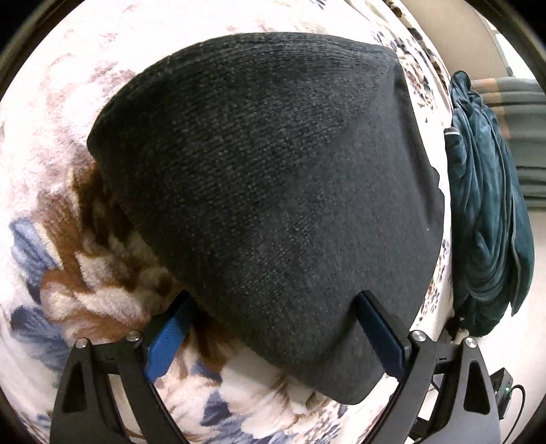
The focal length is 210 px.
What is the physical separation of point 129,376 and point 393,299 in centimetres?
18.6

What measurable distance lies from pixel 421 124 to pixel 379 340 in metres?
0.318

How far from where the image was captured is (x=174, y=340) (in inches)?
3.00

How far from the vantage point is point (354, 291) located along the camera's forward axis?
11.8cm

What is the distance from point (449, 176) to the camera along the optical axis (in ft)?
1.024

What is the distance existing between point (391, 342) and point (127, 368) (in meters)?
0.102

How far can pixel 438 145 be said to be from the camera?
0.893ft

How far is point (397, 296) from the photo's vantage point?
0.511 feet

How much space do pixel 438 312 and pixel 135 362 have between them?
1.742ft

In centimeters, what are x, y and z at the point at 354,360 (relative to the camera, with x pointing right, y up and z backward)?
(5.9, -9.6, -12.5)

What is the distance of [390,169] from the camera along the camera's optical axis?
0.460 feet

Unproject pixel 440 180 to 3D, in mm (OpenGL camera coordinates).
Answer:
(283, 87, -268)

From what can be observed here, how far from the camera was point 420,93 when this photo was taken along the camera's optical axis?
0.244 meters

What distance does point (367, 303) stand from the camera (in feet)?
0.335
